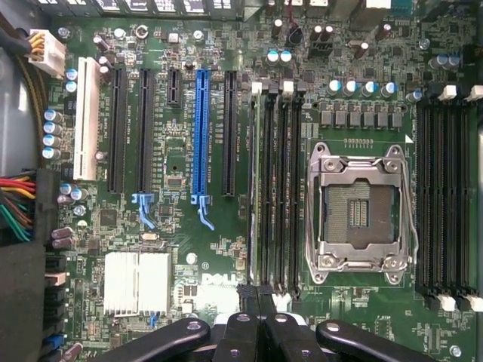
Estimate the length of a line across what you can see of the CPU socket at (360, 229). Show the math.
Real span ≈ 8.3 cm
Edges: (360, 271), (361, 156)
Apparent span = √((361 - 360)² + (271 - 156)²) = 115 px
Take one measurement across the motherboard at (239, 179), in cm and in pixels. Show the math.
Real span ≈ 30.6 cm
Edges: (62, 179), (477, 181)
Apparent span = √((477 - 62)² + (181 - 179)²) = 415 px
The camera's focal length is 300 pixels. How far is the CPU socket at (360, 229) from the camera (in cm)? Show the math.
Distance = focal length × real span / apparent span = 300 × 8.3 / 115 = 21.7 cm
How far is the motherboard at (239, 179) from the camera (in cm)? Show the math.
Distance = focal length × real span / apparent span = 300 × 30.6 / 415 = 22.1 cm
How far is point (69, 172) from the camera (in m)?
0.21
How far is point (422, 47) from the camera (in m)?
0.22
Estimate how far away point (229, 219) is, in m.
0.22
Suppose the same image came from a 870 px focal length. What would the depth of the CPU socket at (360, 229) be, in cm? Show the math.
Distance = focal length × real span / apparent span = 870 × 8.3 / 115 = 62.8 cm
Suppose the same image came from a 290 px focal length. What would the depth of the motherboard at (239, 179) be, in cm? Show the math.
Distance = focal length × real span / apparent span = 290 × 30.6 / 415 = 21.4 cm
